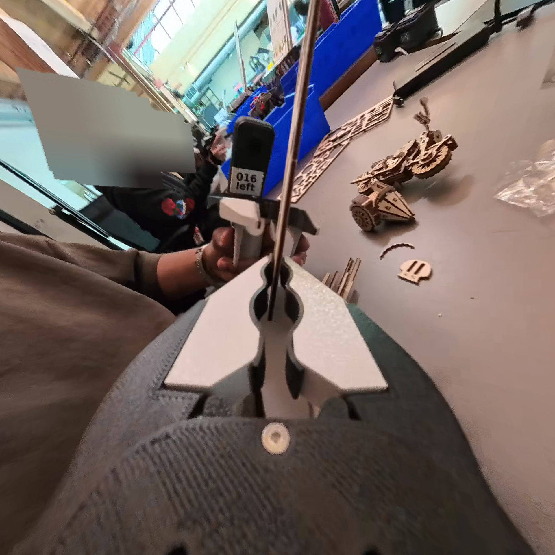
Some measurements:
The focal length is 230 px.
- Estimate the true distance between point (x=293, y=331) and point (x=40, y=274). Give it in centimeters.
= 33.8
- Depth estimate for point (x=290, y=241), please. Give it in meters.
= 0.390
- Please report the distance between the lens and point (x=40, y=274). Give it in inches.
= 10.7
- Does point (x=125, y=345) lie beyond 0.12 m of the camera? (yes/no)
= Yes.
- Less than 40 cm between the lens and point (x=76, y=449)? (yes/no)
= Yes.
